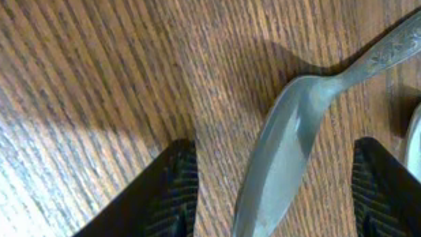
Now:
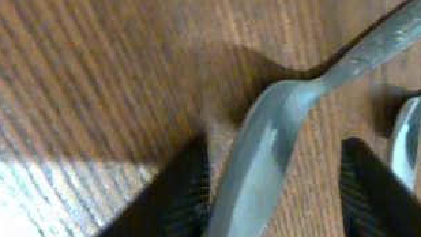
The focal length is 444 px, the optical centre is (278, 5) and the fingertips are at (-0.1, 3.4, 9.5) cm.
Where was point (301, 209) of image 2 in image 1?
[320, 201]
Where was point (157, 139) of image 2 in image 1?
[192, 123]
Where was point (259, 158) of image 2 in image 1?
[284, 147]
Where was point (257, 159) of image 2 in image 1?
[282, 147]
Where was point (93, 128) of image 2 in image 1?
[137, 109]
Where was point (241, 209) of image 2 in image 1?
[268, 190]
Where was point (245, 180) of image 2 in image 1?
[271, 165]
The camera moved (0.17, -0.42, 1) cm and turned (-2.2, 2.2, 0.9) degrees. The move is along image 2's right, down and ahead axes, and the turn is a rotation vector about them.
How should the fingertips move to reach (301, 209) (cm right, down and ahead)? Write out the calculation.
Same point in image 1: (320, 201)
Lens distortion: small
Corrected for the turn = (320, 201) rotated by (2.2, -2.2, -0.9) degrees = (305, 180)
Shift in y = 180 - 209 = -29 px
Pixels from centre = 180 - 5 = 175 px
Depth = (focal length × move down - pixels from centre × move ahead) / shift = (444 × (-0.42) - 175 × 1) / (-29) = (-186.48 - 175) / (-29) = -361.48 / (-29) = 12.5 cm
Right of the camera = (x - centre x) × depth / focal length = (301 - 278) × 12.5 / 444 = 0.6 cm
Down from the camera = (y - centre y) × depth / focal length = (209 - 5) × 12.5 / 444 = 5.7 cm
Offset = (right, down, depth) - fingertips = (0.6, 5.7, 12.5) - (-0.1, 3.4, 9.5) = (0.7, 2.3, 3.0) cm
Would the fingertips close on that exact spot? no
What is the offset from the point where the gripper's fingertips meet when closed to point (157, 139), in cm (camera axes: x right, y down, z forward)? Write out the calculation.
Same point in image 1: (192, 123)
Lens distortion: small
Corrected for the turn = (192, 123) rotated by (2.2, -2.2, -0.9) degrees = (177, 107)
Shift in y = 107 - 139 = -32 px
Pixels from centre = 107 - 5 = 102 px
Depth = (focal length × move down - pixels from centre × move ahead) / shift = (444 × (-0.42) - 102 × 1) / (-32) = (-186.48 - 102) / (-32) = -288.48 / (-32) = 9.0 cm
Right of the camera = (x - centre x) × depth / focal length = (157 - 278) × 9.0 / 444 = -2.5 cm
Down from the camera = (y - centre y) × depth / focal length = (139 - 5) × 9.0 / 444 = 2.7 cm
Offset = (right, down, depth) - fingertips = (-2.5, 2.7, 9.0) - (-0.1, 3.4, 9.5) = (-2.4, -0.7, -0.5) cm
Would the fingertips close on that exact spot? maybe
